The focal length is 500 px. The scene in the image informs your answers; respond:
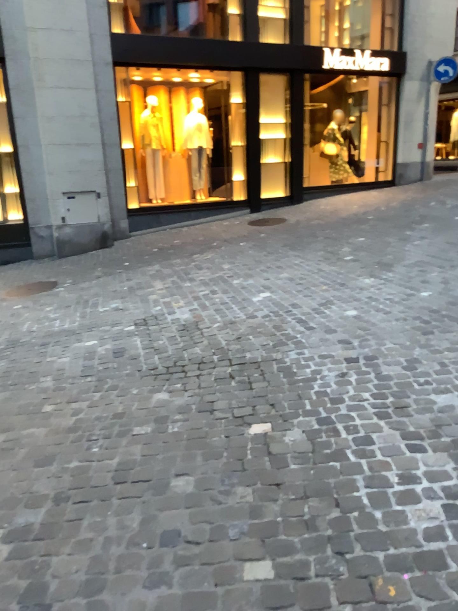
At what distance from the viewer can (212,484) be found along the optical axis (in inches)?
81.7

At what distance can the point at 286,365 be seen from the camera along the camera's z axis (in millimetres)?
3248

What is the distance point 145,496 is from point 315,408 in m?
1.02

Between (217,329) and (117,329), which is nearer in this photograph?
(217,329)

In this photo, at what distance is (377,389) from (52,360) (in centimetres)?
248

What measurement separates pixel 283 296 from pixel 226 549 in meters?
3.27

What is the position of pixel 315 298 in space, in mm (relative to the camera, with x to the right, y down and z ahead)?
(793, -4, 4598)

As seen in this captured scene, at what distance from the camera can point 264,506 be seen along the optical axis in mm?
1897

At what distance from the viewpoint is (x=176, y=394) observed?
3031 mm

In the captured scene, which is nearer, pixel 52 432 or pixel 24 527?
pixel 24 527

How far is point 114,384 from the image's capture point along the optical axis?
3.30 metres

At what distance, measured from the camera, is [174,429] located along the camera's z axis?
2588 millimetres

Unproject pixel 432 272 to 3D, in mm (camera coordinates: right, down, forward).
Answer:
(1959, -257, 4844)

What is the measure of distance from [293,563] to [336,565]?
13cm

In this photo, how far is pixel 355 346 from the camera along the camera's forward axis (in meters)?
3.40

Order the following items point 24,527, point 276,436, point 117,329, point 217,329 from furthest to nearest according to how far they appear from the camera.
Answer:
point 117,329, point 217,329, point 276,436, point 24,527

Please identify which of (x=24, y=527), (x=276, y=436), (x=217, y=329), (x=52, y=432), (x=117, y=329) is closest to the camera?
(x=24, y=527)

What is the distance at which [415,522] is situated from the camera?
5.65 feet

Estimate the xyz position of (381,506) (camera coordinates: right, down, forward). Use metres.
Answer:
(0.56, 0.75, 1.82)

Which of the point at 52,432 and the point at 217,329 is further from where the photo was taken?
the point at 217,329

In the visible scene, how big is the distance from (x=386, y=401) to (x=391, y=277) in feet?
8.26

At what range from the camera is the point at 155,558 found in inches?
66.5

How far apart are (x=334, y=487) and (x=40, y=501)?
3.95 feet
